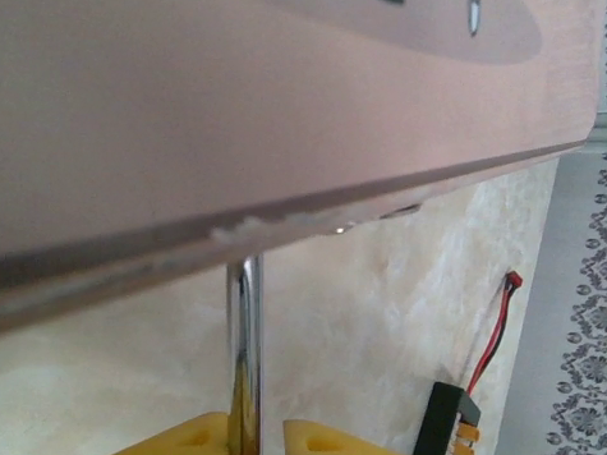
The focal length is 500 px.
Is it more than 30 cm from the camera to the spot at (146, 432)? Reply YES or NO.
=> NO
